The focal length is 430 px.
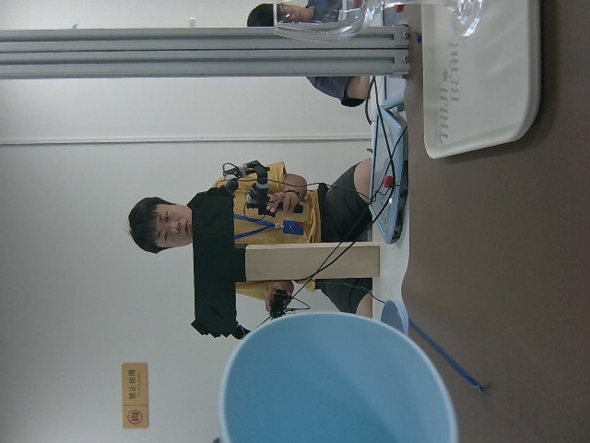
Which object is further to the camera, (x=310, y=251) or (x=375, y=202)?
(x=310, y=251)

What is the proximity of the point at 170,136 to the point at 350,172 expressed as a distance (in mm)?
1392

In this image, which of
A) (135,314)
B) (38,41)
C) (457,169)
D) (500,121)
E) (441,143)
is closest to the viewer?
(500,121)

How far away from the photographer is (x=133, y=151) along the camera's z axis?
8.105 ft

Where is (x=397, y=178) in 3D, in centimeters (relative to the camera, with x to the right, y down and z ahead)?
(22.7, -10.1, 95.4)

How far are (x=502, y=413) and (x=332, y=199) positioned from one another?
122.4 centimetres

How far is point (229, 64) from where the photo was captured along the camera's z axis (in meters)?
0.599

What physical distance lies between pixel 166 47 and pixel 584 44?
496 mm

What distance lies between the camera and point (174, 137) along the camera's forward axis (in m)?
2.468

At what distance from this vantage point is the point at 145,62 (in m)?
0.592

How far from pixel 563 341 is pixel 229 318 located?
1040 millimetres

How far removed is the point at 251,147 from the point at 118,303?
1.195m

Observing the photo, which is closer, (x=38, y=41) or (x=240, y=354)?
(x=240, y=354)

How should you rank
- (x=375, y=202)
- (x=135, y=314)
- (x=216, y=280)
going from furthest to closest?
(x=135, y=314)
(x=216, y=280)
(x=375, y=202)

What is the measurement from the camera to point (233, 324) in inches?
49.37

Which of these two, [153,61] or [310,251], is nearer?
[153,61]

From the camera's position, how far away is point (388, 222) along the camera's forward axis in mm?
1040

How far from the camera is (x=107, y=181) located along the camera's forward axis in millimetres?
2473

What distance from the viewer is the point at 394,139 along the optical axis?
979 mm

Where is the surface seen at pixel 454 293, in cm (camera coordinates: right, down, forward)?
(18.2, 8.0, 48.9)

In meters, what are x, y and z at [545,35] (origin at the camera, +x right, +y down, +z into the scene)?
(0.185, -0.140, 0.316)

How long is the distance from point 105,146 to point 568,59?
2541mm

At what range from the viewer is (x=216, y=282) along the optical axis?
1.238 m
